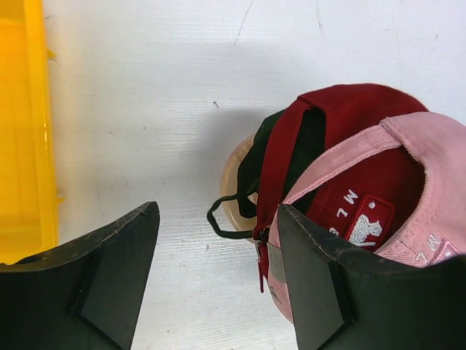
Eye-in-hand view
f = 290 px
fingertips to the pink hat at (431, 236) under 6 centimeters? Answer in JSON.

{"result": false}

